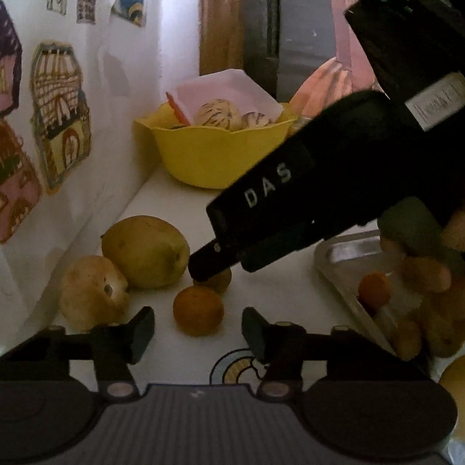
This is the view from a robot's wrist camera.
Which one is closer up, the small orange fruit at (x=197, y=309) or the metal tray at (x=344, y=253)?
small orange fruit

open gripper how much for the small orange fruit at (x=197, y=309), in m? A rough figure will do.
0.03

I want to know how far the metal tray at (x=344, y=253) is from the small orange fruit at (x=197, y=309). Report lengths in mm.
162

